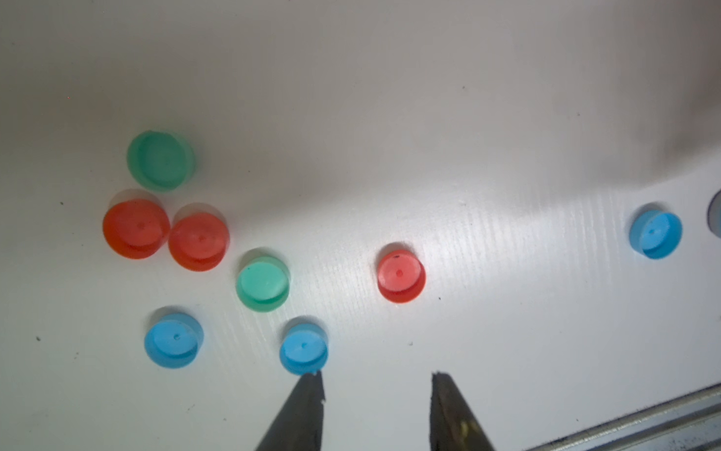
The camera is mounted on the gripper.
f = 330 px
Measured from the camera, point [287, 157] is 161mm away.
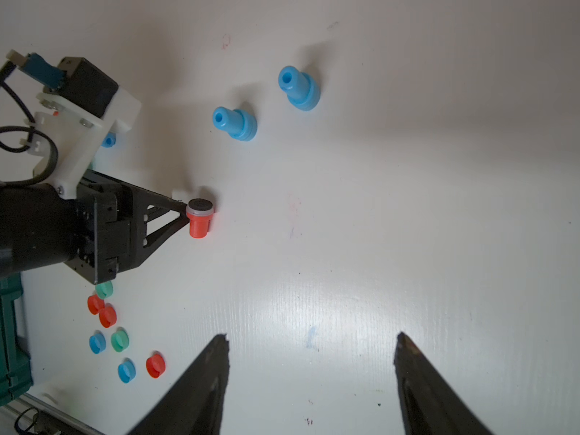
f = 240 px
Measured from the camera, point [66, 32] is 344mm away.
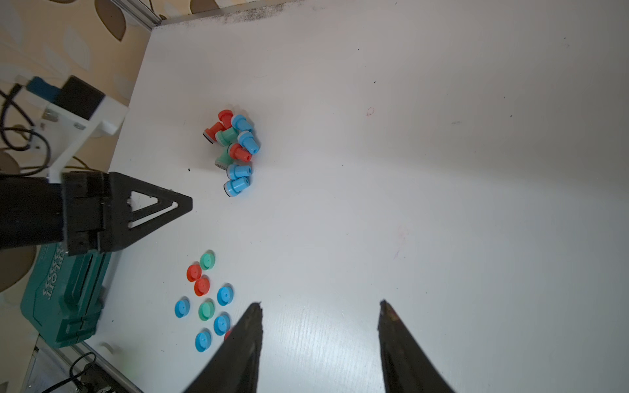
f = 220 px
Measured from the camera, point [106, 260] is 460mm away.
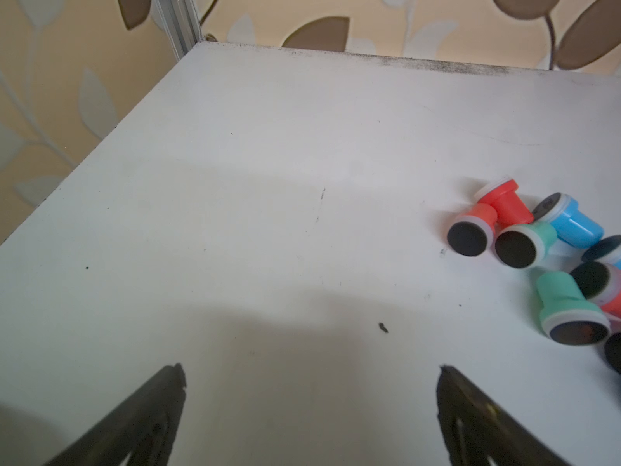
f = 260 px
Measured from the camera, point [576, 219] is 172mm away.
